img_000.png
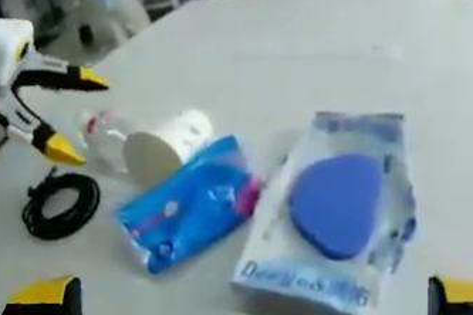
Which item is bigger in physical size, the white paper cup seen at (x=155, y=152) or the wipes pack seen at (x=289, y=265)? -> The wipes pack.
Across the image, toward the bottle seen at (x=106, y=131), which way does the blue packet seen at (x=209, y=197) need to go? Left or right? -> Left.
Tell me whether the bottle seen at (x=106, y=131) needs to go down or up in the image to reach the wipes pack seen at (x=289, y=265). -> Down.
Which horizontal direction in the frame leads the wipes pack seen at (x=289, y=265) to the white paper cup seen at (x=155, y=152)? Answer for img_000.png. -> Left.
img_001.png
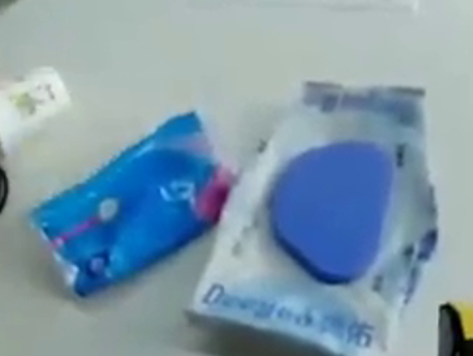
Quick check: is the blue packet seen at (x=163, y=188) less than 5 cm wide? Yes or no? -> No.
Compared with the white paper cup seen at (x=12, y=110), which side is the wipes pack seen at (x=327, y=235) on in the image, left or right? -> Right.
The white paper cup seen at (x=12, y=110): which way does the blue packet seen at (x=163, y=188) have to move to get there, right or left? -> Left.
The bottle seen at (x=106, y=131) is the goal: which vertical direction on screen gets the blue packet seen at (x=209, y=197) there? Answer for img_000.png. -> Up.
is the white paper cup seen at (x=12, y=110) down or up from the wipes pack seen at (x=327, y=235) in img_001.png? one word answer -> Up.
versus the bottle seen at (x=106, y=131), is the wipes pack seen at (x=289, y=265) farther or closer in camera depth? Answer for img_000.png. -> Closer.
